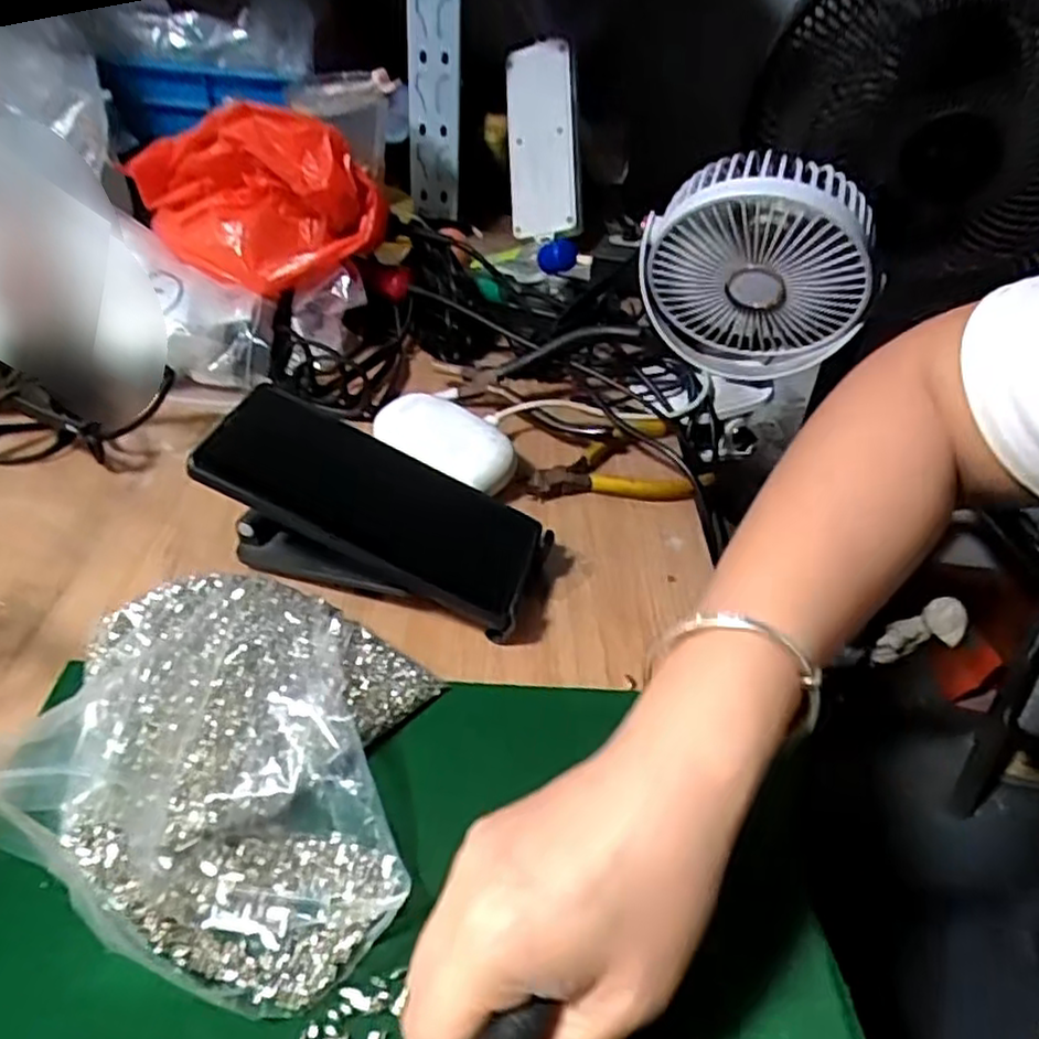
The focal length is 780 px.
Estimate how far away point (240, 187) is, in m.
0.513
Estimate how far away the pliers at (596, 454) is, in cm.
48.9
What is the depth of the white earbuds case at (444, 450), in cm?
47.6
